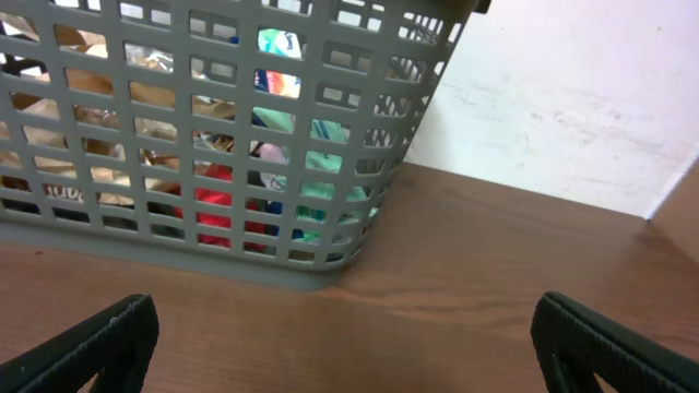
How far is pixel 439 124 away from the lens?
59.7 cm

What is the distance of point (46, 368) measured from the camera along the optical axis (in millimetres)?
60

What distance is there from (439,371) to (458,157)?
0.416 meters

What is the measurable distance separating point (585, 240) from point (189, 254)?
544mm

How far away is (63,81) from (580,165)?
70.3 cm

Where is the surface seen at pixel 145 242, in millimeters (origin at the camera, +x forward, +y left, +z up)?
(293, 167, -40)

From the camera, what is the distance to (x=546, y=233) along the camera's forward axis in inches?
20.55

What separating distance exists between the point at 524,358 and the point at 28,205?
1.419ft

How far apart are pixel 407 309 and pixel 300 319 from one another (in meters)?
0.103

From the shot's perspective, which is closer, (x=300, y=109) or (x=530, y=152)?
(x=300, y=109)

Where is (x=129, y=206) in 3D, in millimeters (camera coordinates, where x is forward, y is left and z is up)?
(276, 170, -10)

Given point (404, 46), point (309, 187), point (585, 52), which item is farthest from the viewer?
point (585, 52)

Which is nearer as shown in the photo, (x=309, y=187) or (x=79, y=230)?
(x=309, y=187)

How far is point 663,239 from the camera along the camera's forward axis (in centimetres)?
59.0

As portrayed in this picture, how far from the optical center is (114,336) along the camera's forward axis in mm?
77

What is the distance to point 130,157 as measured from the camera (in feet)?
0.770

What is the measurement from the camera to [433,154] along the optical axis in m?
0.626

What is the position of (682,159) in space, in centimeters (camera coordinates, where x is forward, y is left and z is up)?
(59.2, -56.6, 5.9)

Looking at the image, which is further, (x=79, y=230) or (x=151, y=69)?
(x=79, y=230)

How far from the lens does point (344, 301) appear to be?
327mm

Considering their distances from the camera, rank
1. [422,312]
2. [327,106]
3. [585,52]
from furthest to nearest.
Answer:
[585,52] > [422,312] > [327,106]

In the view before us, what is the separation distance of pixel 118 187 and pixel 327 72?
0.173m

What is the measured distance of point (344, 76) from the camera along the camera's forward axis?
0.660 ft
